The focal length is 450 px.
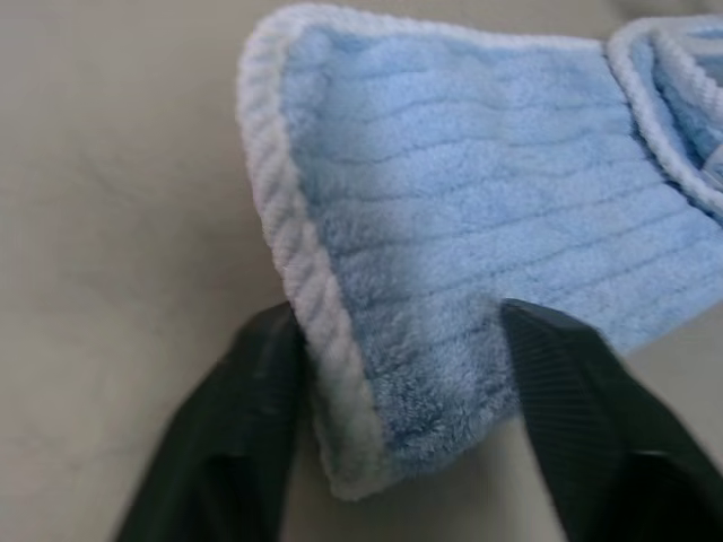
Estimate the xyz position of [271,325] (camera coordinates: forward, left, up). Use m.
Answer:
(0.085, 0.017, -0.010)

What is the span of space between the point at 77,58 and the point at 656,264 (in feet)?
0.545

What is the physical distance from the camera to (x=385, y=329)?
0.090m

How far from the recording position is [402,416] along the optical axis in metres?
0.088

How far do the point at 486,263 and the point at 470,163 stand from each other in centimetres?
2.6

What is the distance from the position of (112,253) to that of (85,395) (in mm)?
29

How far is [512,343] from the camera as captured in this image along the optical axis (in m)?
0.097

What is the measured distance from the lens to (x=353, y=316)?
0.285 ft

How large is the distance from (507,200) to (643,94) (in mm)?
85

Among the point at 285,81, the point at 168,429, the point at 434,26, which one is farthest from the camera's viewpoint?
the point at 434,26

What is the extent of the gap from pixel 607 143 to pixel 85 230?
151mm

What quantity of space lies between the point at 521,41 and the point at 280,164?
0.105 metres

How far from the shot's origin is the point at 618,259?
0.128m

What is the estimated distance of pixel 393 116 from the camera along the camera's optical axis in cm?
10.8

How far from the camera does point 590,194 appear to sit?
5.24 inches

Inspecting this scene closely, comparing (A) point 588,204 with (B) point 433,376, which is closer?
(B) point 433,376

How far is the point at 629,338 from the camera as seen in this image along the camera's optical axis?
0.399ft

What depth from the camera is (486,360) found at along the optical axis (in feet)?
0.320

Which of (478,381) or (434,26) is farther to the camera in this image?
(434,26)

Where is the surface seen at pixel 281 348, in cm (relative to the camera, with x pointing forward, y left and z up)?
(8.1, 1.4, -1.4)

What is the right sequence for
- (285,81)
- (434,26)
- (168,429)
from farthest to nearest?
(434,26) > (285,81) > (168,429)

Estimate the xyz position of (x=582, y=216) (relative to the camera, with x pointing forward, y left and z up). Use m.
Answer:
(0.128, -0.064, 0.016)

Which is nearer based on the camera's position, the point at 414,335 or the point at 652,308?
the point at 414,335
